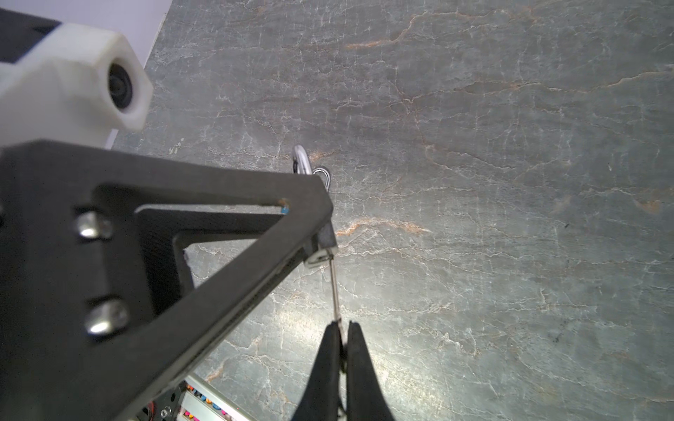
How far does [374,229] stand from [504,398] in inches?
8.56

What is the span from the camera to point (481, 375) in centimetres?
26.0

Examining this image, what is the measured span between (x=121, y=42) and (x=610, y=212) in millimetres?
420

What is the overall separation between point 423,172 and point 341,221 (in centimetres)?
12.3

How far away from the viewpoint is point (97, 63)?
9.1cm

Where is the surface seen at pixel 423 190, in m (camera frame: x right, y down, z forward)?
(0.107, -0.015, 0.304)

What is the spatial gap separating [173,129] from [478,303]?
539 millimetres

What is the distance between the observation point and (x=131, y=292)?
6.0 centimetres

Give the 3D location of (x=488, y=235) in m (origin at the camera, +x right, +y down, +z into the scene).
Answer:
(0.175, 0.036, 0.279)

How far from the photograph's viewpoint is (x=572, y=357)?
243 mm

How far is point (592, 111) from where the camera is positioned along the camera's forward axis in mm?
272

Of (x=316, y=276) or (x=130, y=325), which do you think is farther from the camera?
(x=316, y=276)

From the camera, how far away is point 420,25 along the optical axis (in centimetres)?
34.0

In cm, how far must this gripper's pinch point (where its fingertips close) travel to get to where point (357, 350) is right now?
2.4

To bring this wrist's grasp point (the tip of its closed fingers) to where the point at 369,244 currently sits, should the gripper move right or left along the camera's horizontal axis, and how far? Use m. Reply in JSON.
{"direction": "right", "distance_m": 0.039}

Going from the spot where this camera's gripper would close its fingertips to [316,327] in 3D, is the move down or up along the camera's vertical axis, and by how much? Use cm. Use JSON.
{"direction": "down", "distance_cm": 10.4}

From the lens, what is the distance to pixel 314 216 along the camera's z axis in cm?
8.2

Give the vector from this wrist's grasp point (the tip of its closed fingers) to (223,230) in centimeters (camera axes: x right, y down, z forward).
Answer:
(-5.2, -3.9, 1.2)

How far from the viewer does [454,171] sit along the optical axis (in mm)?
299

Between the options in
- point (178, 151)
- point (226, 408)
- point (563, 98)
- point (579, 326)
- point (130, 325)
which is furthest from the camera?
point (178, 151)

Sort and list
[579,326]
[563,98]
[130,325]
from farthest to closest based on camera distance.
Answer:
1. [563,98]
2. [579,326]
3. [130,325]

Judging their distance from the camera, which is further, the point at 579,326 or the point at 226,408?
the point at 226,408

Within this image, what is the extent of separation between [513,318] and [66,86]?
14.85 inches

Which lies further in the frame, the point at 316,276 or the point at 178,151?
the point at 178,151

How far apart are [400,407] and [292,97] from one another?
1.374ft

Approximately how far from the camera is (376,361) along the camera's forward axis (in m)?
0.288

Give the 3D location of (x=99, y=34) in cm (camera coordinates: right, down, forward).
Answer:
(-9.8, -6.4, 9.6)
